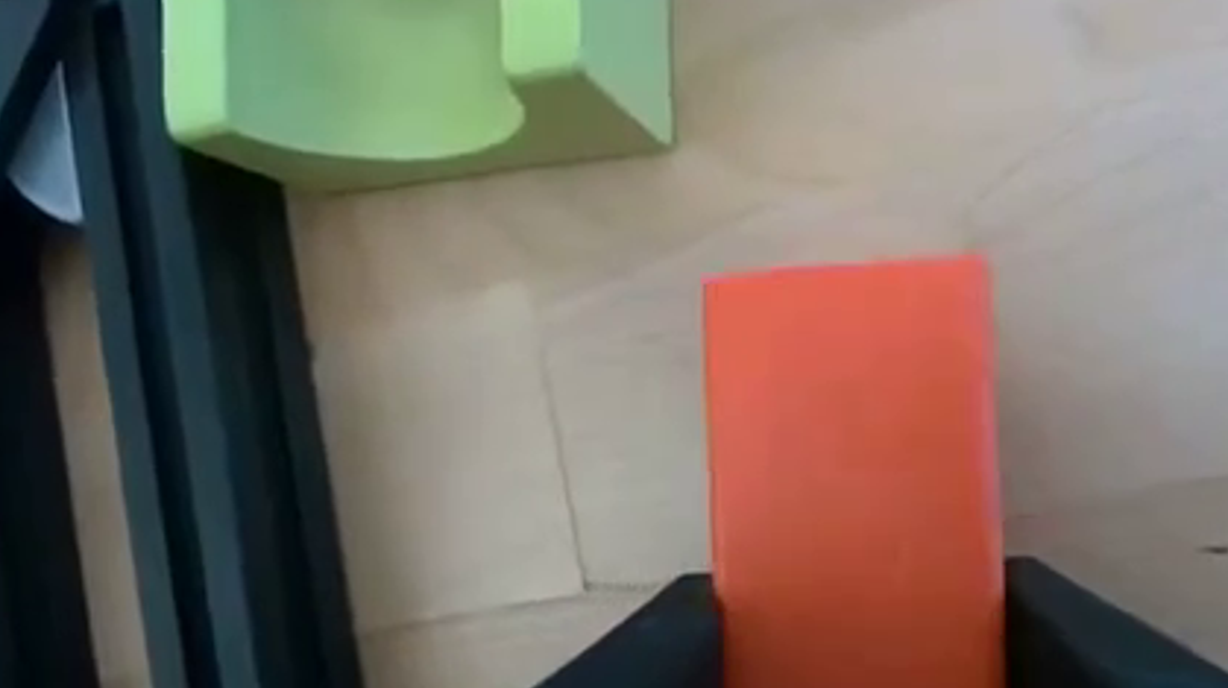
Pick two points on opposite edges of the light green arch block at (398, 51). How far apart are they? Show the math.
True span ≈ 6.8 cm
Opposite edges: (162, 51), (672, 51)
Span in pixels = 672 - 162 = 510 px
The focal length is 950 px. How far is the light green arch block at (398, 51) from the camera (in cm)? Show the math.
Distance from the camera = focal length × true span / span in pixels = 950 × 6.8 / 510 = 12.7 cm
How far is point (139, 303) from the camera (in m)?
0.144
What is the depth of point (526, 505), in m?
0.147
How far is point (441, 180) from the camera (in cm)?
14.9
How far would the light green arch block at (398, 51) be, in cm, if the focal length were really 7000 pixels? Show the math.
Distance from the camera = focal length × true span / span in pixels = 7000 × 6.8 / 510 = 93.3 cm
